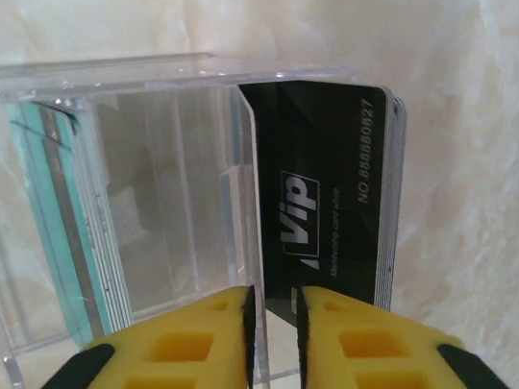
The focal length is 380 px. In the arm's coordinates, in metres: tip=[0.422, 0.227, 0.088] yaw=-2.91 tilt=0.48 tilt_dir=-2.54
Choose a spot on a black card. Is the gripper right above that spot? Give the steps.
Black card: at (323, 187)
Spot straight below the gripper: (235, 252)
Offset right in the picture ~ 0.019 m
Offset up in the picture ~ 0.024 m
Picture right, in the arm's axes = (cos(yaw), sin(yaw)) = (cos(-2.91), sin(-2.91)) = (-0.973, -0.230)
Picture up, in the arm's axes = (-sin(yaw), cos(yaw)) = (0.230, -0.973)
Move = offset right * picture right + offset up * picture up = 0.019 * (-0.973, -0.230) + 0.024 * (0.230, -0.973) = (-0.013, -0.028) m
Target = tip + move = (0.422, 0.227) + (-0.013, -0.028) = (0.409, 0.199) m
Length of the move = sqrt((-0.013)**2 + (-0.028)**2) = 0.031 m
Lined up (within 0.02 m)? 0.031 >= 0.02, so no
